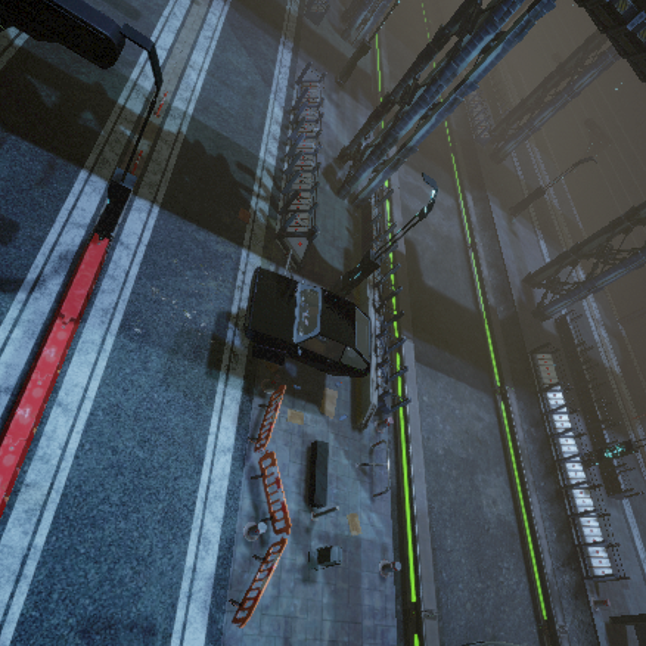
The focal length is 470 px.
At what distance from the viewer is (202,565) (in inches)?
401

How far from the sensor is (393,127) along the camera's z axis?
18896 millimetres

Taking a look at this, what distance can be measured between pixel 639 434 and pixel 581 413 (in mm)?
6541

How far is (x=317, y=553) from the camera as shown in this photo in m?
11.5

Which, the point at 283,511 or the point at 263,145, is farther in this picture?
the point at 263,145

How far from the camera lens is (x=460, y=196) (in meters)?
31.6

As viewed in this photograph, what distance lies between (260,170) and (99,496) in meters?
13.2

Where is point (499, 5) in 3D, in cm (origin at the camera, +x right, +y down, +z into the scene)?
(547, -979, 1525)

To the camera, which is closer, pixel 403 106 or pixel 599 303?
pixel 403 106

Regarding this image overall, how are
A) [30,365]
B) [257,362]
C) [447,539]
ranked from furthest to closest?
1. [447,539]
2. [257,362]
3. [30,365]

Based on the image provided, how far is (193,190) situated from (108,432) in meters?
8.76

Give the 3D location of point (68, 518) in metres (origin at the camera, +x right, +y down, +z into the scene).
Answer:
(-5.07, 3.91, 9.23)

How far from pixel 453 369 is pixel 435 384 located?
1.84m

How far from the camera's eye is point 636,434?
27.5 meters

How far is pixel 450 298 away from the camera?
2473 cm

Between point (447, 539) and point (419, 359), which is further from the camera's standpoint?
point (419, 359)

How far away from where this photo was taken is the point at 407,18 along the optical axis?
45.4 meters

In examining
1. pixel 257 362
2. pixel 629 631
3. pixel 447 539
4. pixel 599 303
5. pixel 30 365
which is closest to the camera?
pixel 30 365

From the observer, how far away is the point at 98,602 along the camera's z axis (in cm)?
878

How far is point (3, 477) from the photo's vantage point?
27.3 ft

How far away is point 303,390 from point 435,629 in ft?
26.3

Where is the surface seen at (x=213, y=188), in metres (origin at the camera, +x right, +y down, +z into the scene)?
(-3.76, -4.58, 16.60)

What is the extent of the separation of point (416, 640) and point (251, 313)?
10651mm
